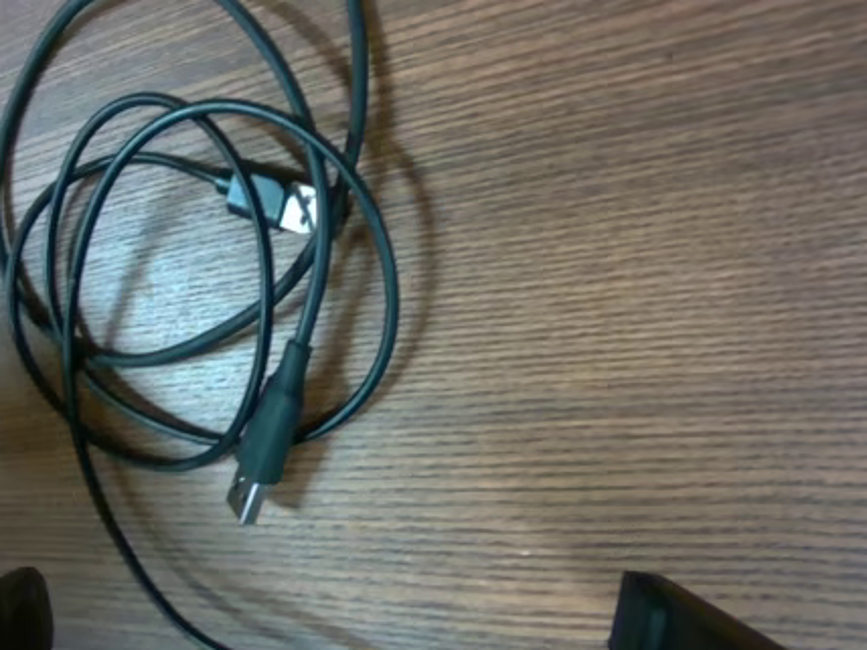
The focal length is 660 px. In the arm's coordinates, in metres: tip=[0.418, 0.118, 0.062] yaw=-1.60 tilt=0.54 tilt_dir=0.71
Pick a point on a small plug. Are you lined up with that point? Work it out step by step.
Small plug: at (274, 424)
Spot straight below the gripper: (453, 493)
Error right in the picture ≈ -0.042 m
Error up in the picture ≈ 0.017 m
Picture right, in the arm's axes = (cos(yaw), sin(yaw)) = (cos(-1.60), sin(-1.60)) = (-0.029, -1.000)
Picture up, in the arm's axes = (-sin(yaw), cos(yaw)) = (1.000, -0.029)
Move = error right · picture right + error up · picture up = -0.042 · (-0.029, -1.000) + 0.017 · (1.000, -0.029) = (0.018, 0.042) m
New position = tip + move = (0.418, 0.118) + (0.018, 0.042) = (0.436, 0.160) m
Length of the move = √(0.018² + 0.042²) = 0.046 m
Lined up (within 0.02 m)? 0.046 ≥ 0.02, so no
